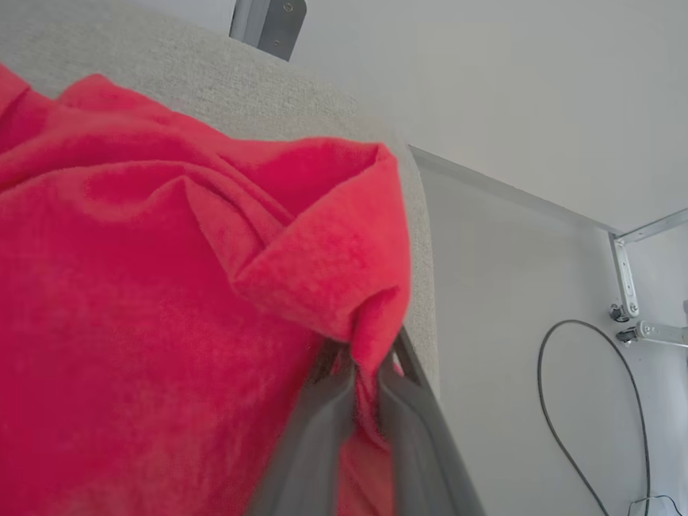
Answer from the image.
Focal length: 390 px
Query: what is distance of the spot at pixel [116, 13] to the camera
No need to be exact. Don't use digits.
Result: Twenty-five centimetres.
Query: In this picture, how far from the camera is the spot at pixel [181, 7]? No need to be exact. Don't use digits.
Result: Forty-three centimetres.
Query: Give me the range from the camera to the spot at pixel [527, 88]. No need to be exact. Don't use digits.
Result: Sixty centimetres.
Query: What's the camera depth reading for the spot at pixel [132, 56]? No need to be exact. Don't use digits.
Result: Twenty-four centimetres.
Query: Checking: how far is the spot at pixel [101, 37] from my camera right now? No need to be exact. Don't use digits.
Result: Twenty-four centimetres.
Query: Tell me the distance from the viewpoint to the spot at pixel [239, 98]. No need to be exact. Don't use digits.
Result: Twenty-seven centimetres.
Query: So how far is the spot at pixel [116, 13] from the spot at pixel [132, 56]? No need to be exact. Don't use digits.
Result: Four centimetres.
